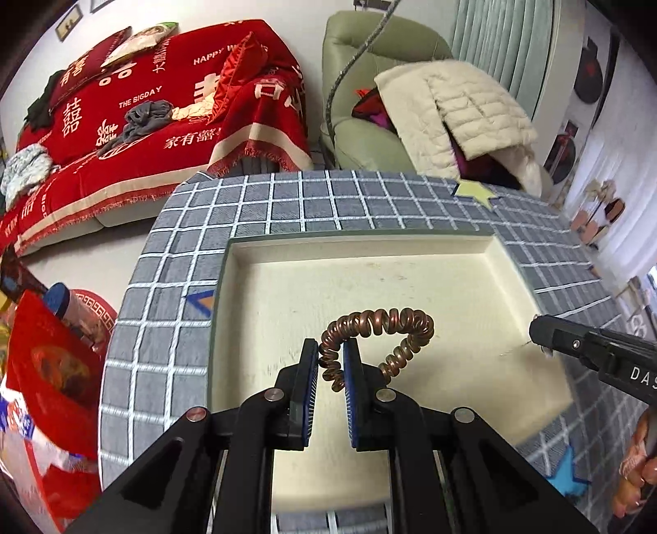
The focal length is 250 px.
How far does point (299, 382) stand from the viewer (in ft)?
0.284

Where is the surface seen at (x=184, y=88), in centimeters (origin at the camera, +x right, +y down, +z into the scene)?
(-76.6, -100.4, 86.7)

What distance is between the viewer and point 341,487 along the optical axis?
126 millimetres

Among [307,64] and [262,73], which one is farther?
[307,64]

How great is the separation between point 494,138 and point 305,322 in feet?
2.026

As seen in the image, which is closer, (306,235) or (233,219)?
(306,235)

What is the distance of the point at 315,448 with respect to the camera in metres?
0.143

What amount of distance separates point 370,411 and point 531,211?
20.35 inches

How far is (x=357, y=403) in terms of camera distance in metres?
0.074

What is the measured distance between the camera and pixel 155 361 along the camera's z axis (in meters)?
0.167

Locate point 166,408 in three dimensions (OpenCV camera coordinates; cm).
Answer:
(-12.7, 9.8, 14.6)

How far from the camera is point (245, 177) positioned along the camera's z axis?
13.20 inches

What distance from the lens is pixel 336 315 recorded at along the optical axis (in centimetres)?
20.8

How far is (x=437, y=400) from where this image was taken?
16.6 centimetres

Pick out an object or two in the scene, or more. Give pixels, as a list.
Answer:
- red bag (45,370)
- copper-brown spiral hair tie (382,329)
- blue star (569,473)

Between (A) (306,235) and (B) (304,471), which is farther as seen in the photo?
(A) (306,235)

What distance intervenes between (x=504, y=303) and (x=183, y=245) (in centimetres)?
36.0

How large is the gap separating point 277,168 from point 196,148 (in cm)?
30.8
